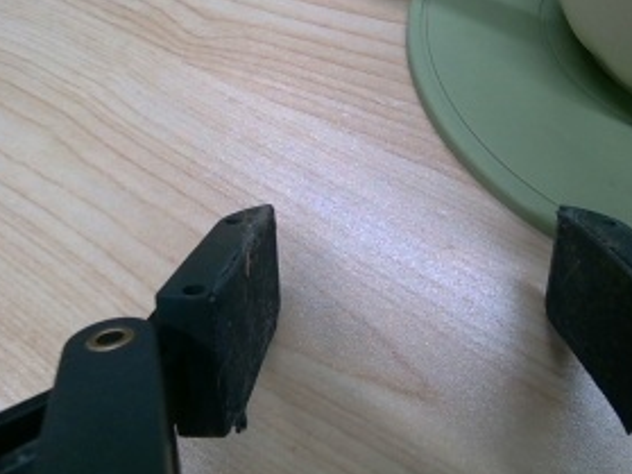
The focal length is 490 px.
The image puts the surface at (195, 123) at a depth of 13.5 cm.
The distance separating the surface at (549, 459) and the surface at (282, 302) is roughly 6.1 cm.
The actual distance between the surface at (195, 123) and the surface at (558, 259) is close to 9.7 cm.
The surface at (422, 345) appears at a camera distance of 10.1 cm.
